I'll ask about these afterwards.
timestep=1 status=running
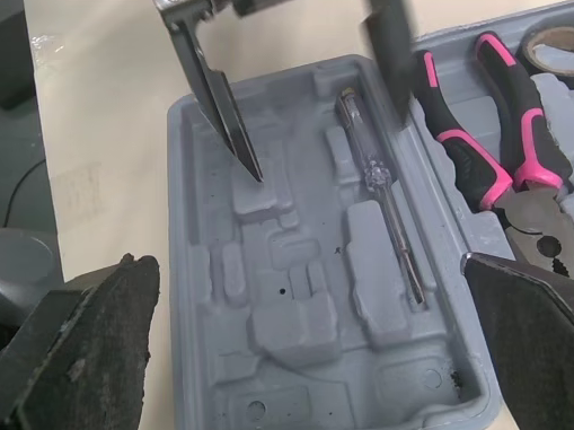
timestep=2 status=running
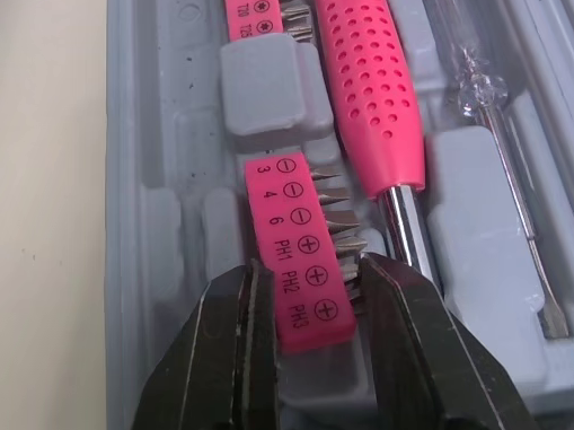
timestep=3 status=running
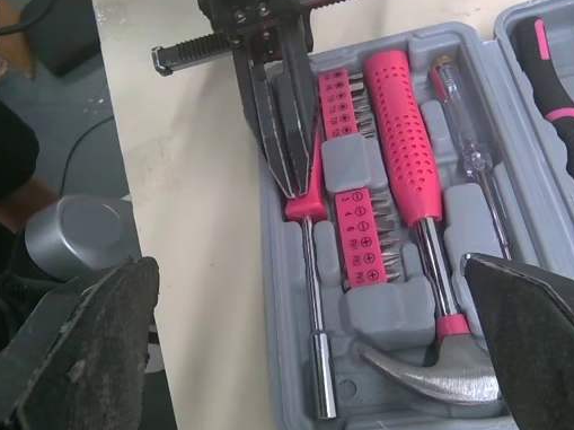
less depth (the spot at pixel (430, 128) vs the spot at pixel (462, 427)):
The spot at pixel (462, 427)
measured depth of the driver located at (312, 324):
19 centimetres
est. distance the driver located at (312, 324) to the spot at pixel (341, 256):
3 centimetres
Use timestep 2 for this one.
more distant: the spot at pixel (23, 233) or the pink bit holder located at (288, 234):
The spot at pixel (23, 233)
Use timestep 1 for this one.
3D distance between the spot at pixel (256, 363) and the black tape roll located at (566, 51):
24 centimetres
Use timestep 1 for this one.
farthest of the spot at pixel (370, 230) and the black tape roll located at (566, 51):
The black tape roll located at (566, 51)
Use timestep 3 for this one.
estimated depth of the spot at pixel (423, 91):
23 centimetres
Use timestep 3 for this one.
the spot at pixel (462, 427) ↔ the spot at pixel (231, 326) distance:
11 centimetres
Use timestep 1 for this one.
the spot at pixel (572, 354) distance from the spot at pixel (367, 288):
13 centimetres
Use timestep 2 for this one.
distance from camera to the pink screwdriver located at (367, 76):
12 centimetres
